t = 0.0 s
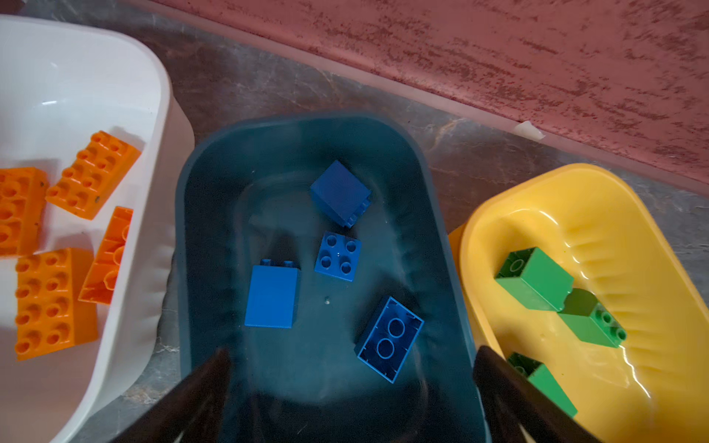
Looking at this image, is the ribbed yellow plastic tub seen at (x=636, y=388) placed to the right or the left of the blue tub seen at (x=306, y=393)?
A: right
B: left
A
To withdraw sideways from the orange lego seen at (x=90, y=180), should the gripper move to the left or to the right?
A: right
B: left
A
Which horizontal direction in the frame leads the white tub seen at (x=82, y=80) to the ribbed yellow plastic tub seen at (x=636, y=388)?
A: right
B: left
A
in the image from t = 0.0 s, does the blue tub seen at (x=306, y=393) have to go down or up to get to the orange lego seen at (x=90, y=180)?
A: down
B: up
B
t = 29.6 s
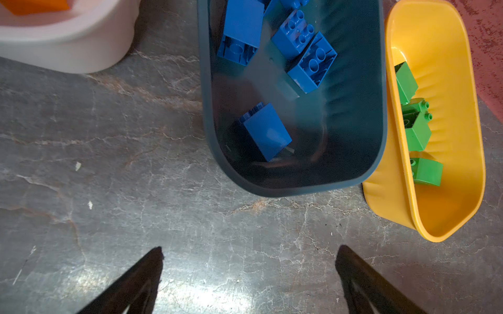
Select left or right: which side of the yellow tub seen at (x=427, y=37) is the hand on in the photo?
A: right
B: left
B
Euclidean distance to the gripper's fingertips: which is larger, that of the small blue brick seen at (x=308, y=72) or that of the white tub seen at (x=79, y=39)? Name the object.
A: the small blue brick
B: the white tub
A
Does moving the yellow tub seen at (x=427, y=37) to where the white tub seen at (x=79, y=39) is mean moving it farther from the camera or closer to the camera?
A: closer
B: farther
A
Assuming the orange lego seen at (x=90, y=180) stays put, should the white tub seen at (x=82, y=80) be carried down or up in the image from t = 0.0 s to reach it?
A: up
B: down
B
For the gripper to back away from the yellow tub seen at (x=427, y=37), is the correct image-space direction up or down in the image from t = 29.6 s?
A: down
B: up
A
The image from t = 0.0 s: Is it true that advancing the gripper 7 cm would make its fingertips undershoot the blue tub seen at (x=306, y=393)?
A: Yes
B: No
B
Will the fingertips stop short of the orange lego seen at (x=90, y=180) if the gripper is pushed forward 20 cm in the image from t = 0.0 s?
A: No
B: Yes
A
